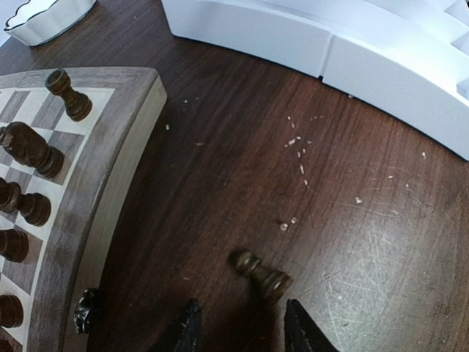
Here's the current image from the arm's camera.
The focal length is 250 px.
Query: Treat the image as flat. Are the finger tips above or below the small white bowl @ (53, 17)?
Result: Below
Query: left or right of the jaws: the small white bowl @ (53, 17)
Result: left
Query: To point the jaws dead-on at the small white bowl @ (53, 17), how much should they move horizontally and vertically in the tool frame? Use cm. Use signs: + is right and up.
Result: [-21.6, 18.4]
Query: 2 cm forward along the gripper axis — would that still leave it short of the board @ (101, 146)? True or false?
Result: True
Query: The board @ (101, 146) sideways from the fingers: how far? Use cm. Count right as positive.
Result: -7.4
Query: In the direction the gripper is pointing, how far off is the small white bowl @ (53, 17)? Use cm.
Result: 17.5
